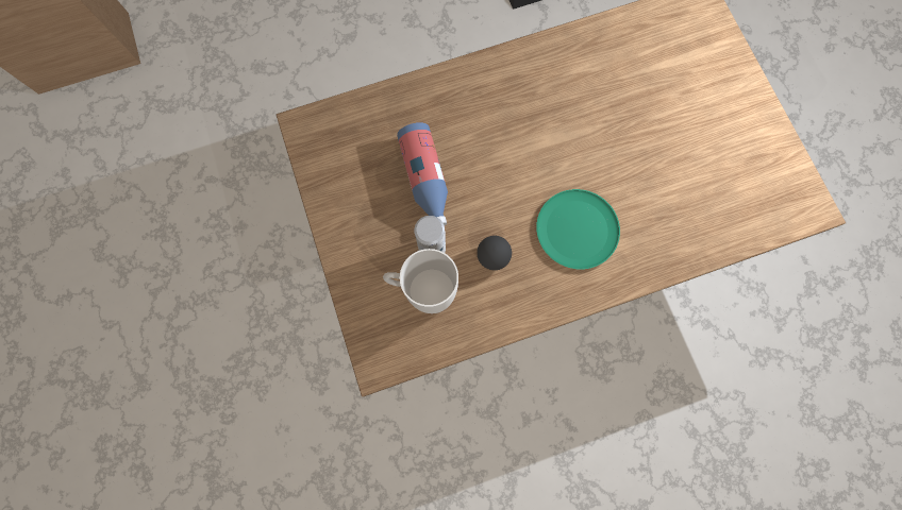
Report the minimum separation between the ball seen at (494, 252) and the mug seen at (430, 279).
Around 0.056 m
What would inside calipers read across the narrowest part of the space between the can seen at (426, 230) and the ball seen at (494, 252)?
Around 0.061 m
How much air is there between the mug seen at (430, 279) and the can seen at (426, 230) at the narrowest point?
Around 0.008 m
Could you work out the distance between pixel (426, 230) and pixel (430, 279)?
Around 0.145 m
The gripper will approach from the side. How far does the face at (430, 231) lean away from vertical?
Around 90°
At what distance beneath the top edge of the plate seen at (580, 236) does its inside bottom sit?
Around 0.009 m
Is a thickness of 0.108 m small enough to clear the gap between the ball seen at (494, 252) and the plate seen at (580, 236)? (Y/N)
N
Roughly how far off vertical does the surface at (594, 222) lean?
Around 90°
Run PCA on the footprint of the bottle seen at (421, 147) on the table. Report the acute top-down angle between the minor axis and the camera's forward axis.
Around 75°
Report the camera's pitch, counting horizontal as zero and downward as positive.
Around 76°
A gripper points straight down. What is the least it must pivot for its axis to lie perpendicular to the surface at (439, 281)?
Around 0°
